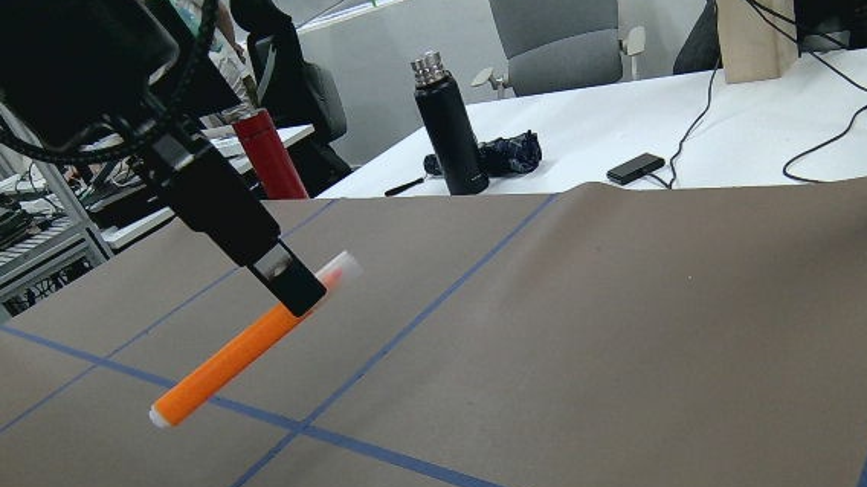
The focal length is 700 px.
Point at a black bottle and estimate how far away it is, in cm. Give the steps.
Pixel: (438, 96)
Opposite edges: (427, 131), (468, 117)
Span in the image = √((468 - 427)² + (131 - 117)²) = 43 px
Real span ≈ 6.8 cm
Depth = focal length × real span / span in the image = 700 × 6.8 / 43 = 110.7 cm
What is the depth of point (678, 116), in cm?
116.9
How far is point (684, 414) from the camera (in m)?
0.44
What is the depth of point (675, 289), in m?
0.56
